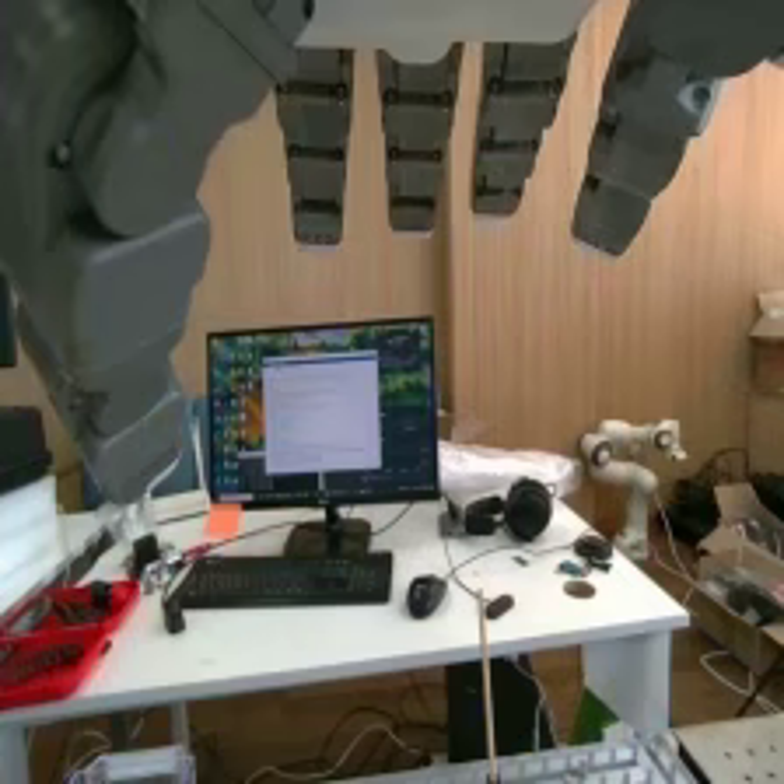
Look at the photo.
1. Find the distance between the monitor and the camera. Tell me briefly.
Looks like 112.8 centimetres.
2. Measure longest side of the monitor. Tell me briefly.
Approximately 53.0 centimetres.
